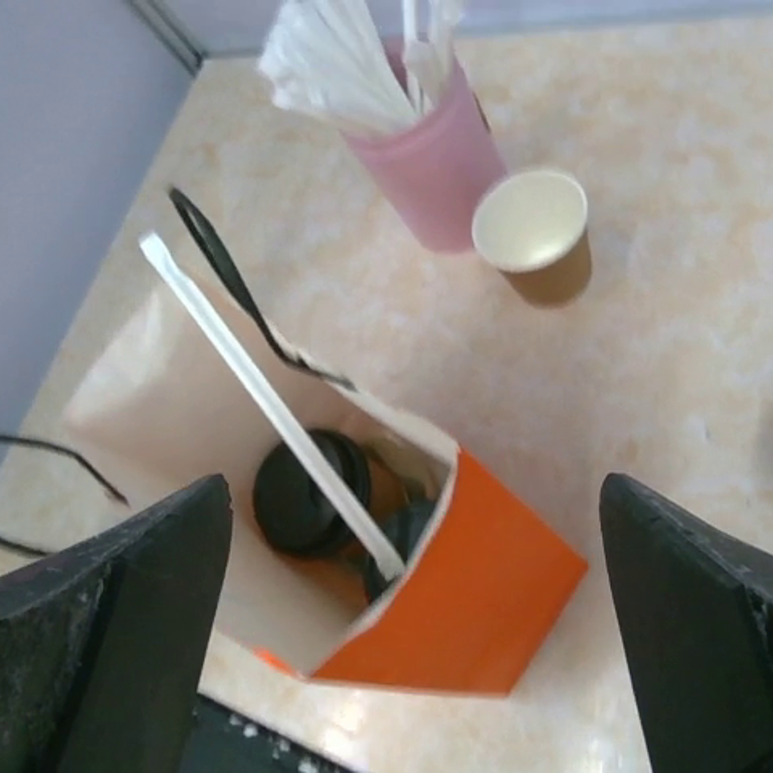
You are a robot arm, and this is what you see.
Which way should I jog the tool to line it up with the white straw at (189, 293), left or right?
left
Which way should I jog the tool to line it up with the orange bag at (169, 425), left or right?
left
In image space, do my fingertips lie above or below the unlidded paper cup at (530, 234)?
Below
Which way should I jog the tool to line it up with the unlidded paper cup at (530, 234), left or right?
right
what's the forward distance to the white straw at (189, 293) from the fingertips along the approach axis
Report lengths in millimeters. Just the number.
207
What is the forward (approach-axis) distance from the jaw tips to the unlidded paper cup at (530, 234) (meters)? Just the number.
0.357
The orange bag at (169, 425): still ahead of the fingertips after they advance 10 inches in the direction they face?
No
